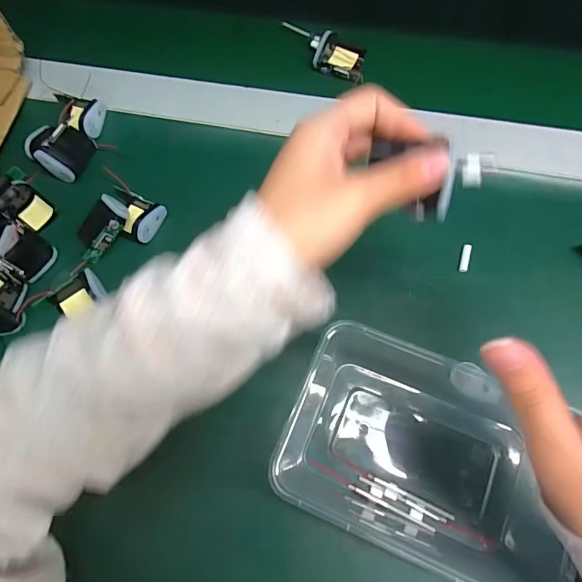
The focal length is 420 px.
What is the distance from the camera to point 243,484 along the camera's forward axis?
0.293 metres

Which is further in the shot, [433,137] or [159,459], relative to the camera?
[159,459]

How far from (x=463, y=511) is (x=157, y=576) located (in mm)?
203

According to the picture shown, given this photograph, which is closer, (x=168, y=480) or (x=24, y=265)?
(x=168, y=480)

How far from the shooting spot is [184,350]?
0.625 feet

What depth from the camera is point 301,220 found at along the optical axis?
0.587ft

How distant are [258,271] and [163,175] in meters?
0.291

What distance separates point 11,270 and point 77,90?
0.612 feet

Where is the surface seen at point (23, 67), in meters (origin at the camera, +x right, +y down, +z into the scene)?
(-0.261, -0.218, 0.412)

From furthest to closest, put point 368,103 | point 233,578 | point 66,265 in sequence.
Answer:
point 66,265 → point 233,578 → point 368,103

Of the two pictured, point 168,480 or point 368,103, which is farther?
point 168,480

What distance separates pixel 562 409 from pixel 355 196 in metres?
0.114

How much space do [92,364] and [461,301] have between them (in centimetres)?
26.2

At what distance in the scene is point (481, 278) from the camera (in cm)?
32.8

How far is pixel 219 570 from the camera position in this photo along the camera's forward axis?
0.901ft

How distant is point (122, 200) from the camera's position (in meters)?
0.372

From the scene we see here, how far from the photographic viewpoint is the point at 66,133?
37.9 cm

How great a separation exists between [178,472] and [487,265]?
0.900 ft

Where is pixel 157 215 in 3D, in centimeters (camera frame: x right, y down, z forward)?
(-11.4, -6.4, 36.0)

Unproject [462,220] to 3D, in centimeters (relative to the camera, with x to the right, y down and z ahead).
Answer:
(14.0, -5.8, 34.6)

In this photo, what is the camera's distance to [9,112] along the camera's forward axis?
409 mm

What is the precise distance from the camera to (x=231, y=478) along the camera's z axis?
0.963ft

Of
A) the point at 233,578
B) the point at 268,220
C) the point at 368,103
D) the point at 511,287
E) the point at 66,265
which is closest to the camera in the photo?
the point at 268,220
